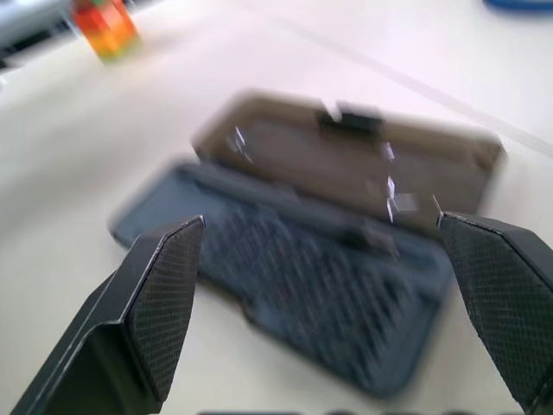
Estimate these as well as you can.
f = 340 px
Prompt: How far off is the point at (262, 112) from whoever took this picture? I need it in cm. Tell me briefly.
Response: Relative to the camera, the point at (262, 112) sits at a depth of 29.6 cm.

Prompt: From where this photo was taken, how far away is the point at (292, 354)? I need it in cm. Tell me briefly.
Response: Measured from the camera, the point at (292, 354) is 17.0 cm away.

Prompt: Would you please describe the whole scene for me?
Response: An open, shallow plastic case with a dark base and a brownish see-through lid lies on a pale tabletop. Two dark, textured gripper fingers reach in from the lower left and right. The background is blurry, with a bright orange, red and green object at the upper left and a bit of something blue at the upper right.

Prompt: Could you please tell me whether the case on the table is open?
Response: Yes, it is open.

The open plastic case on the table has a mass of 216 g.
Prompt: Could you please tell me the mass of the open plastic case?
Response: The open plastic case has a mass of 216 g.

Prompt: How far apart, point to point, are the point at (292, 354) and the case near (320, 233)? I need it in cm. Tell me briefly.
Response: The distance separating the point at (292, 354) and the case near (320, 233) is roughly 6.8 cm.

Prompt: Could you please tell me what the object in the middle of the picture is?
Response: It is an open, shallow plastic case with a dark base and a translucent lid.

